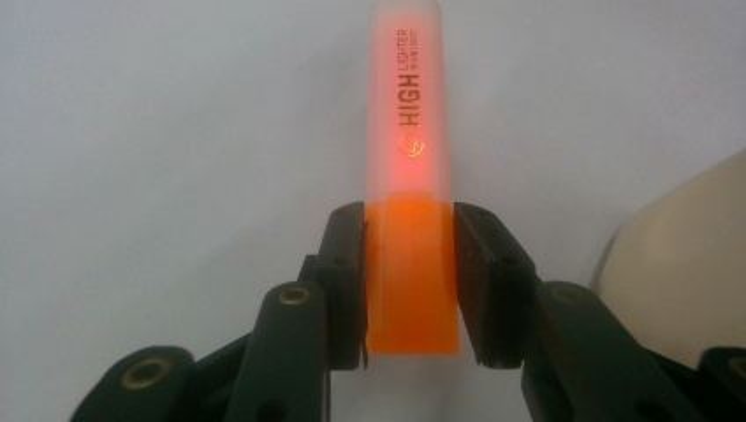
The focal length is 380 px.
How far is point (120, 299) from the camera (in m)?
0.13
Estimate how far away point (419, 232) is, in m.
0.09
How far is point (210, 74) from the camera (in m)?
0.17
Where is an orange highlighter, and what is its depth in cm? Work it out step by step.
Pixel: (410, 266)
Endpoints: (368, 177), (447, 177)
Size in the image = 447 − 368 = 79 px
Actual size ≈ 1.9 cm
Distance from the camera = focal length × actual size ÷ size in the image = 380 × 1.9 ÷ 79 = 9.1 cm
